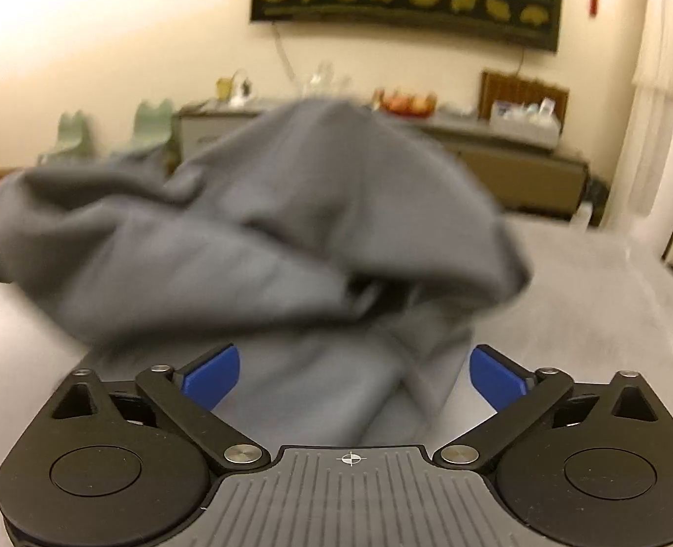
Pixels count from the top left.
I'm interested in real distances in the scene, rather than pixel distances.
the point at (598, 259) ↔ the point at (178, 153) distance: 2.00 m
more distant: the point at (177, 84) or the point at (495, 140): the point at (177, 84)
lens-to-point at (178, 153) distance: 1.84 m
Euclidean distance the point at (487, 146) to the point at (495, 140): 0.04 m
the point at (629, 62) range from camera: 1.14 m
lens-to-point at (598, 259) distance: 0.43 m
